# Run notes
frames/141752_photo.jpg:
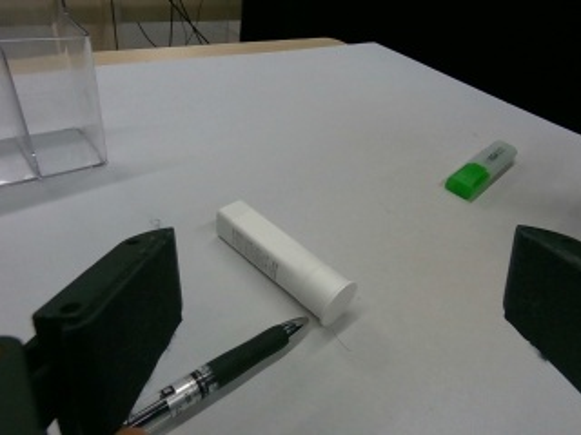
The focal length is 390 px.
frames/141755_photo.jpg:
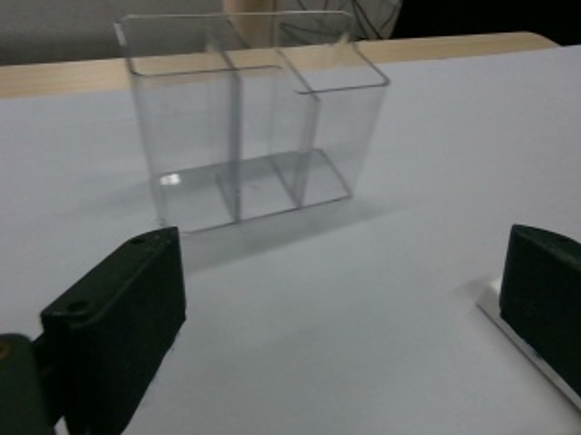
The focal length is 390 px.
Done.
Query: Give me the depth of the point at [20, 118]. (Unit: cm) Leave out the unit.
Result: 28.9
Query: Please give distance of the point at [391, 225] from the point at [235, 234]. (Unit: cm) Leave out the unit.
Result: 10.1
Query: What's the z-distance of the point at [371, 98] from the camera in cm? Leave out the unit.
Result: 21.4
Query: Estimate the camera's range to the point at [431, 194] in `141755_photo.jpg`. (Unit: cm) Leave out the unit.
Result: 28.0
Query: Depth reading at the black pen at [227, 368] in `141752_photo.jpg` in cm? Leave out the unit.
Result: 16.7
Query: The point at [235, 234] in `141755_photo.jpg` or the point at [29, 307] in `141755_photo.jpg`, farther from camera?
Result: point at [235, 234] in `141755_photo.jpg`
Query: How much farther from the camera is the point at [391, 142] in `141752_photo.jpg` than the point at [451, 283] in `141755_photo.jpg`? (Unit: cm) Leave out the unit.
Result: 15.2
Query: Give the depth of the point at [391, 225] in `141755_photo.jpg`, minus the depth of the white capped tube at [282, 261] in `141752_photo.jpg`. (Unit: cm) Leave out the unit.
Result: 5.0
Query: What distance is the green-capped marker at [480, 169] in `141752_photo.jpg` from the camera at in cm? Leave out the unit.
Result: 33.2
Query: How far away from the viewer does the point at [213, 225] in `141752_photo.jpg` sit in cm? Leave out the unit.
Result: 24.6
